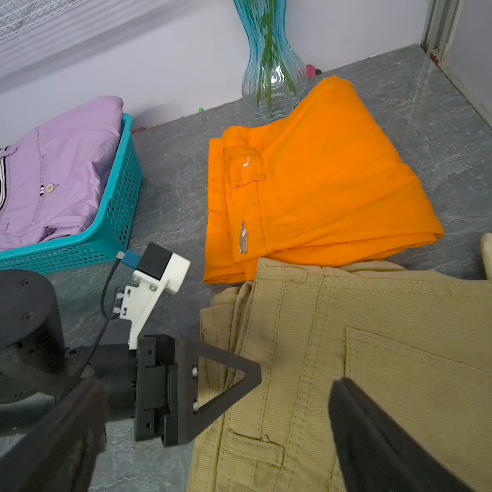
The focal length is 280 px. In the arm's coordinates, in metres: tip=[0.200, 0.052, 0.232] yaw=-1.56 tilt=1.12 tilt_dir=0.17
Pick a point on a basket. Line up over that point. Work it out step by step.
Basket: pixel (87, 251)
Spot straight below the gripper: (278, 437)
Offset right in the picture ≈ -0.245 m
Offset up in the picture ≈ 0.214 m
Picture right, in the arm's axes = (cos(yaw), sin(yaw)) = (cos(-1.56), sin(-1.56)) = (0.011, -1.000)
Picture up, in the arm's axes = (-sin(yaw), cos(yaw)) = (1.000, 0.011)
Move = offset right * picture right + offset up * picture up = -0.245 * (0.011, -1.000) + 0.214 * (1.000, 0.011) = (0.211, 0.247) m
New position = tip + move = (0.200, 0.052) + (0.211, 0.247) = (0.411, 0.299) m
Distance to move = sqrt(0.211^2 + 0.247^2) = 0.325 m
Lined up before the move (within 0.02 m)? 0.325 >= 0.02, so no
